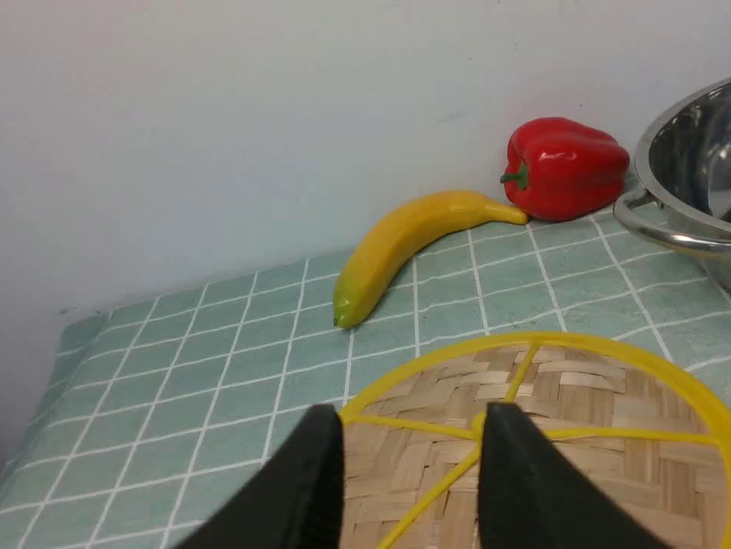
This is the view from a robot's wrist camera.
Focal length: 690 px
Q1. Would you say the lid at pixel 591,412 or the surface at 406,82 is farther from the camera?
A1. the surface at 406,82

